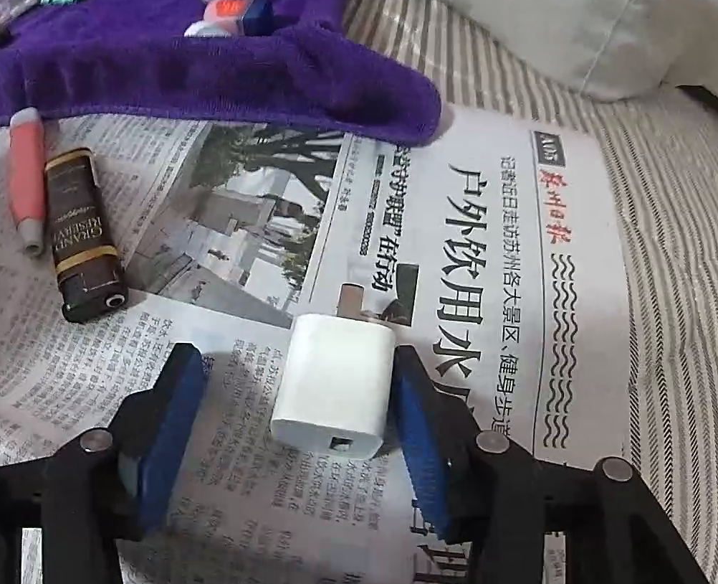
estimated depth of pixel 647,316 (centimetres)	14.9
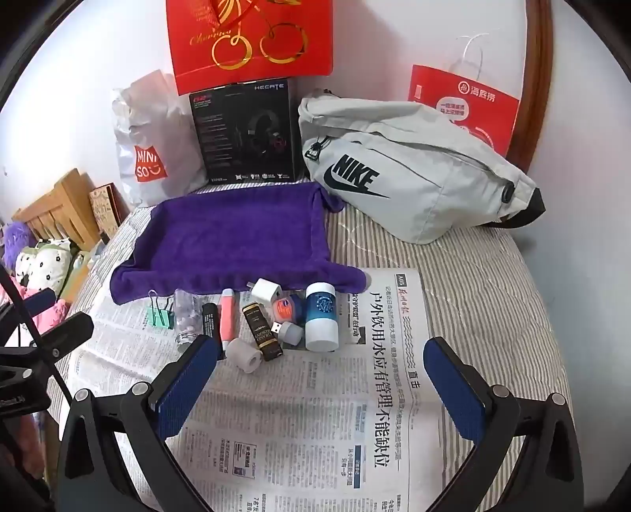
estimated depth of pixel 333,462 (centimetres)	17.9
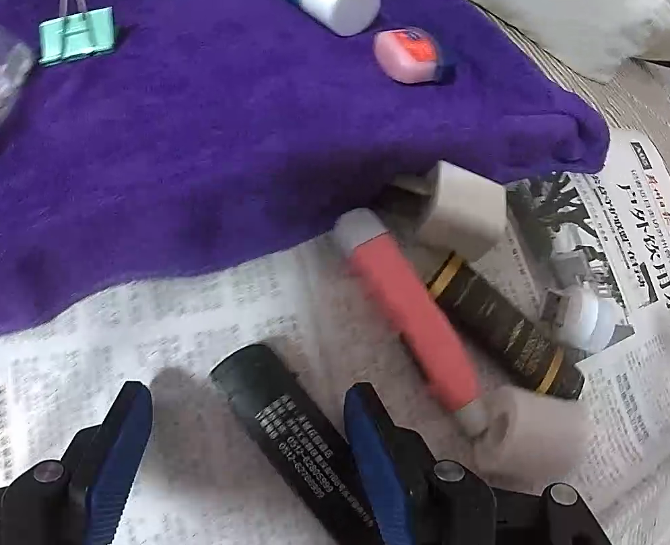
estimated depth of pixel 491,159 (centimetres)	15.8
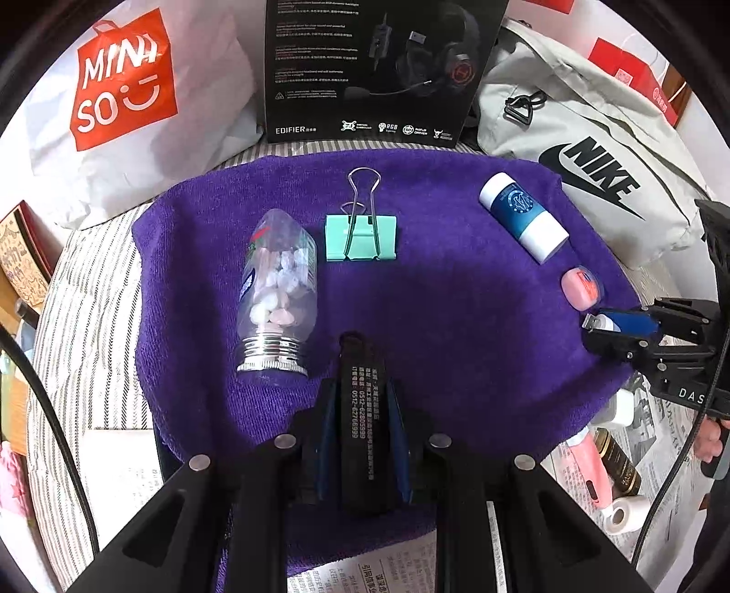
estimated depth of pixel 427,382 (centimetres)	13.4
